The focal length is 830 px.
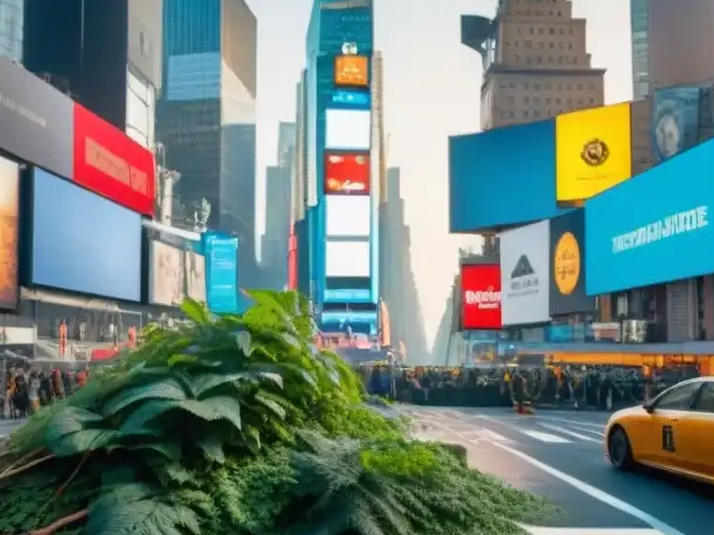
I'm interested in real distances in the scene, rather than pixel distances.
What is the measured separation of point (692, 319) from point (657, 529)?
3403cm

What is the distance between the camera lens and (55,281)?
5721 cm

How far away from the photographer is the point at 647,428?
1053 cm

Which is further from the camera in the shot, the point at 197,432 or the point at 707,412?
the point at 707,412

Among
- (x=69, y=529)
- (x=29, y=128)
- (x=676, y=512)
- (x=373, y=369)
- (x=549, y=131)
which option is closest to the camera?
(x=69, y=529)

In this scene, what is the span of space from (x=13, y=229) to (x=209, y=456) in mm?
49976

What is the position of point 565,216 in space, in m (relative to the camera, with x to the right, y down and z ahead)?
(14.37, -3.50, 56.59)

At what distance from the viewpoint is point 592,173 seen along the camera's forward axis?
216 feet

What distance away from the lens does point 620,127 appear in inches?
2511

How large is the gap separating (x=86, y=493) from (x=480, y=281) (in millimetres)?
72727

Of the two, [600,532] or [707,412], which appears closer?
[600,532]

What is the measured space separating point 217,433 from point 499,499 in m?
2.76

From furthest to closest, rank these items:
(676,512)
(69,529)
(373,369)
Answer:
(373,369) → (676,512) → (69,529)

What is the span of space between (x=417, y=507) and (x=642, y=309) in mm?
42245

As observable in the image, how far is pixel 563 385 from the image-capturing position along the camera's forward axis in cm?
3297

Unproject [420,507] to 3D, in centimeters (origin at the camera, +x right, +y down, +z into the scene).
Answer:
(52, 195, 673)

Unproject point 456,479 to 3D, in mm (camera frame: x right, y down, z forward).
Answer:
(891, 1889, 7350)

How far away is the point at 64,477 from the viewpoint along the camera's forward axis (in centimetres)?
684

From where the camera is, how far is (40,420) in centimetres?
715

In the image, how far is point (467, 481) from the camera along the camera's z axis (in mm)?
7551

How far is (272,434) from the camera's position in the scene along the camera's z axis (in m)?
7.25

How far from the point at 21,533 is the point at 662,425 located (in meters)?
7.31

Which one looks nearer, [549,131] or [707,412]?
[707,412]
